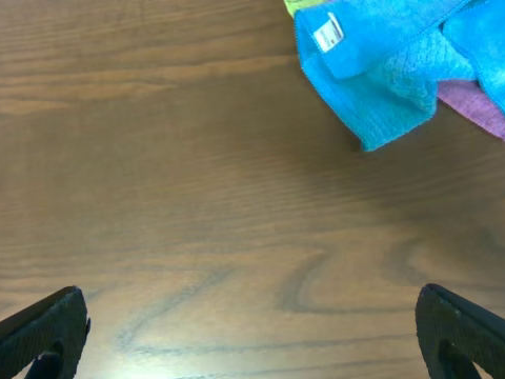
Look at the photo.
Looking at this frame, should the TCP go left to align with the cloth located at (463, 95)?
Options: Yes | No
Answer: No
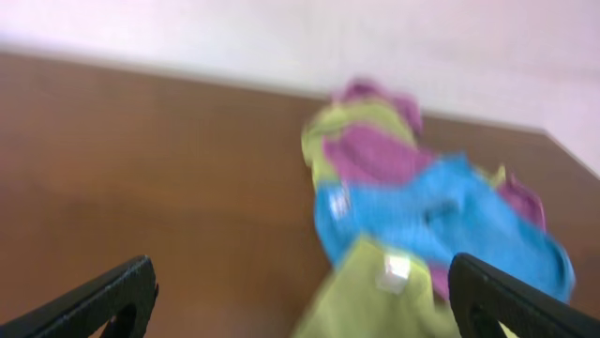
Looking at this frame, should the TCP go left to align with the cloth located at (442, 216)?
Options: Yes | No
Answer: No
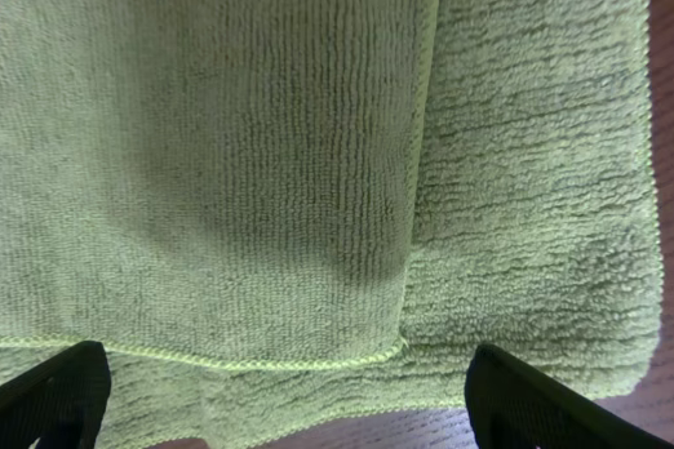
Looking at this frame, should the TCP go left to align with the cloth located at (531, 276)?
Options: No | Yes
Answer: No
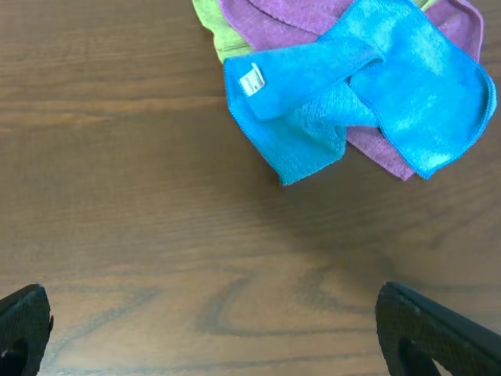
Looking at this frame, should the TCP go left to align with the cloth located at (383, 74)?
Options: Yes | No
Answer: No
